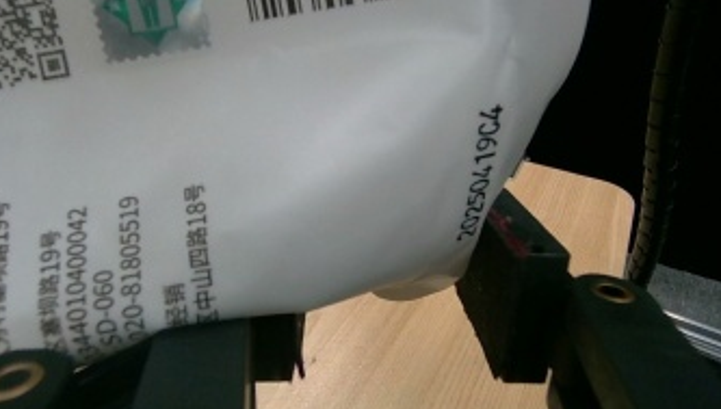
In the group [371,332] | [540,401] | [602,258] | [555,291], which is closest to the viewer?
[555,291]

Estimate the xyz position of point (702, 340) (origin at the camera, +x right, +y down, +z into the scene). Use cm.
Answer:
(73.6, 29.4, 105.7)

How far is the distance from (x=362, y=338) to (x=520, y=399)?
7.6cm

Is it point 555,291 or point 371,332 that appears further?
point 371,332

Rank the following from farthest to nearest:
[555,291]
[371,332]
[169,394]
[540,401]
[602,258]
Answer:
[602,258]
[371,332]
[540,401]
[555,291]
[169,394]

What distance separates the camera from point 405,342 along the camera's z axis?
236 millimetres

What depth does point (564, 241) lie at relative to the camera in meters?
0.31

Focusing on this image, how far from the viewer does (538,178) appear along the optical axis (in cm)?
37.2

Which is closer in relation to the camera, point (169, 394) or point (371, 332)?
point (169, 394)

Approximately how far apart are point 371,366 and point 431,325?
1.61 inches

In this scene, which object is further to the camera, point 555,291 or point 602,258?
point 602,258

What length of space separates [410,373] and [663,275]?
1.23 m

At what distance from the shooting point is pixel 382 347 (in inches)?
9.15

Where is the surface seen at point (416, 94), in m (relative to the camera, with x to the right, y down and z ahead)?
(0.007, -0.014, 0.061)

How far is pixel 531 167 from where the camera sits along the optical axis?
0.38 metres

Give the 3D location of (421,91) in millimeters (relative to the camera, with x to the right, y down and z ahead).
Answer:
(8, -15, 61)

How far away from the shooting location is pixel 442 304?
25.8cm

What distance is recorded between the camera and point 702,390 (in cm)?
5.5

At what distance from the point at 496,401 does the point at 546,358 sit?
0.15 meters

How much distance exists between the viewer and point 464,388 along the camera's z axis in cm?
21.6

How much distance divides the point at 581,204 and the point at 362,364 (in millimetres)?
211

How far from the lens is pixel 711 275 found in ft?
3.83

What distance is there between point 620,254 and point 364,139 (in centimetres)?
29.0
